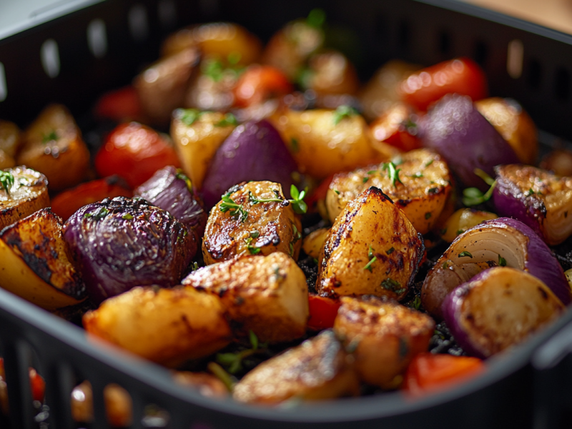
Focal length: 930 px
Which object, the golden brown potato located at x=161, y=324 or the cherry tomato located at x=444, y=83, has more distance to the camera? Reply in plain English. -> Depth comparison of the golden brown potato located at x=161, y=324 and the cherry tomato located at x=444, y=83: the farther is the cherry tomato.
Looking at the basket slot vent located at x=97, y=38, how wide is it (cm)? Reply in plain English. -> The basket slot vent located at x=97, y=38 is approximately 0.9 centimeters in width.
What is the direct line distance between the purple onion wedge located at x=128, y=247 and the golden brown potato located at x=161, y=324 (cm)? Reply in plain English. -> The segment joining the purple onion wedge located at x=128, y=247 and the golden brown potato located at x=161, y=324 has a length of 3.7 centimeters.
Determine the length of the golden brown potato located at x=161, y=324. [cm] Reply in plain English. -> The true length of the golden brown potato located at x=161, y=324, not its pixel size, is 4.5 centimeters.
Before I go further, how long is the cherry tomato located at x=444, y=83 (cm)? Reply in plain English. -> The longest side of the cherry tomato located at x=444, y=83 is approximately 4.0 centimeters.
how long is the thing, the basket slot vent located at x=97, y=38
[cm] Reply in plain English. -> From one end to the other, the basket slot vent located at x=97, y=38 is roughly 1.9 centimeters.
Give me the depth of the purple onion wedge located at x=128, y=247. [cm] Reply in plain English. -> The depth at the purple onion wedge located at x=128, y=247 is 30.6 centimeters.
